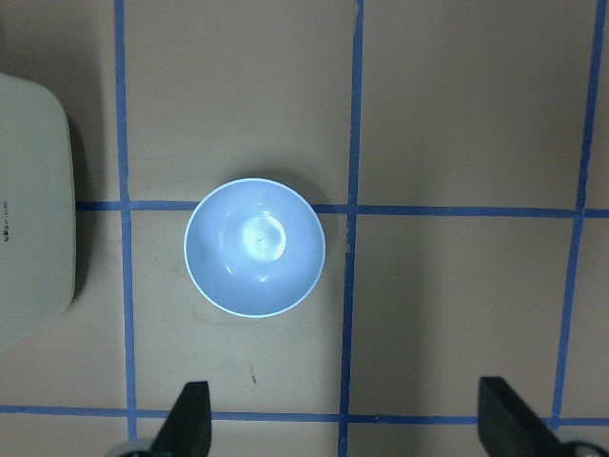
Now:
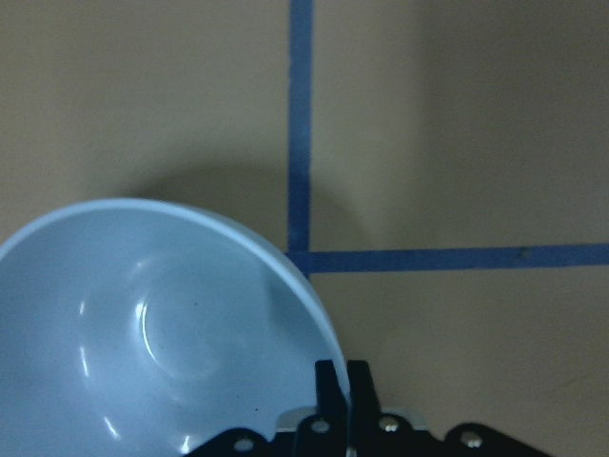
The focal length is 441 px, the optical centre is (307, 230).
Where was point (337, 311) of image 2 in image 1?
[367, 232]
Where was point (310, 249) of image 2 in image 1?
[357, 204]
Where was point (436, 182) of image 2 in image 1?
[411, 177]
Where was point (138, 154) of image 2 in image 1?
[286, 160]
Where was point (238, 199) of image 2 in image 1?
[327, 181]
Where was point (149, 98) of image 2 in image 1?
[294, 137]
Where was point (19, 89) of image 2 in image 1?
[239, 131]
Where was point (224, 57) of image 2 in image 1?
[326, 122]
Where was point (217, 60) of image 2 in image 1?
[323, 123]
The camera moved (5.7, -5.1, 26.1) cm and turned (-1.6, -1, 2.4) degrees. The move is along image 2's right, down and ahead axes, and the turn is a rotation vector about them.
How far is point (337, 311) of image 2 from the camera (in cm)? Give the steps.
Same point in image 1: (367, 232)
Lens distortion: small
Corrected for the turn = (367, 232) rotated by (1.6, 1, -2.4) degrees = (375, 217)
Parallax in y = 217 - 311 = -94 px
Pixels from centre = 217 - 230 = -13 px
Depth = (focal length · move down - pixels from centre · move ahead) / parallax = (441 · (-5.1) - (-13) · 26.1) / (-94) = (-2249.1 - (-339.3)) / (-94) = -1909.8 / (-94) = 20.3 cm
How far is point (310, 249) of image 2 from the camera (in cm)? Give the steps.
Same point in image 1: (357, 204)
Lens distortion: small
Corrected for the turn = (357, 204) rotated by (1.6, 1, -2.4) degrees = (364, 189)
Parallax in y = 189 - 249 = -60 px
Pixels from centre = 189 - 230 = -41 px
Depth = (focal length · move down - pixels from centre · move ahead) / parallax = (441 · (-5.1) - (-41) · 26.1) / (-60) = (-2249.1 - (-1070.1)) / (-60) = -1179 / (-60) = 19.6 cm
